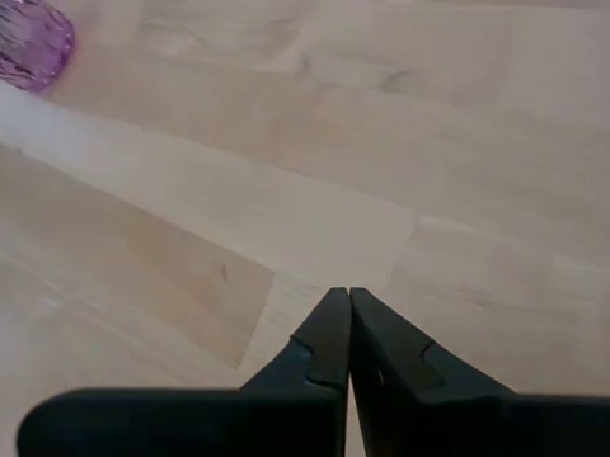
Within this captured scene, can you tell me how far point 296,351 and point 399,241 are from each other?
0.104m

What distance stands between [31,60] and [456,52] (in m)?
0.290

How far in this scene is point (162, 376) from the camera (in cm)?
20.2

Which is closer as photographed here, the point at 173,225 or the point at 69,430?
the point at 69,430

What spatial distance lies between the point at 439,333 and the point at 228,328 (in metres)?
0.095

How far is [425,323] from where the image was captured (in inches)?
5.96

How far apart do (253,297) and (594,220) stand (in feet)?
0.447

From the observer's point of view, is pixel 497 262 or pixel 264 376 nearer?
pixel 264 376

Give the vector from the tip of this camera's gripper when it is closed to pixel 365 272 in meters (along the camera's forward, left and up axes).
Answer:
(0.058, -0.013, 0.001)

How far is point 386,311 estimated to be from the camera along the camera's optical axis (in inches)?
3.45

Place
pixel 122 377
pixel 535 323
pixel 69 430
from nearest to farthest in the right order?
pixel 69 430, pixel 535 323, pixel 122 377

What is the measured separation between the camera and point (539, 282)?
5.40 inches

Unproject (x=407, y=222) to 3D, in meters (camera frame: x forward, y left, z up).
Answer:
(0.163, -0.041, 0.002)

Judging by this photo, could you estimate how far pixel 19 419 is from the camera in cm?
24.2

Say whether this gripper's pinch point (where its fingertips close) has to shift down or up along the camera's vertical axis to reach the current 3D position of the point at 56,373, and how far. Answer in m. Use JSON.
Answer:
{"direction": "down", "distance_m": 0.065}

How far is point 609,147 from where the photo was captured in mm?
137

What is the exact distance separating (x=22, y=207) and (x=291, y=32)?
228mm

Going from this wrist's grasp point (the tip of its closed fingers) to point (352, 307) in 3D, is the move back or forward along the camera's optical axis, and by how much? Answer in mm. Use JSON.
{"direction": "back", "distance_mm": 20}

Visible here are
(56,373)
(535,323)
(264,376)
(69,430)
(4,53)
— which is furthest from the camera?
(4,53)

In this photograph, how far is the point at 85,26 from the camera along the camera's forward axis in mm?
310

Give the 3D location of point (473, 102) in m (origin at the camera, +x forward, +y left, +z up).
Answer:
(0.162, -0.067, 0.051)

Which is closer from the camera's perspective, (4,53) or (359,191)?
(359,191)

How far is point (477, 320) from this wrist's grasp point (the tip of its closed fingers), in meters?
0.061

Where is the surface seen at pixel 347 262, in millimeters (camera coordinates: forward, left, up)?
(171, -18, -14)

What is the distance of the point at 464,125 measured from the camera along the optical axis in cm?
16.2

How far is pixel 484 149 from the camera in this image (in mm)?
156

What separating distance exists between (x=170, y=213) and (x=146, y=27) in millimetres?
140
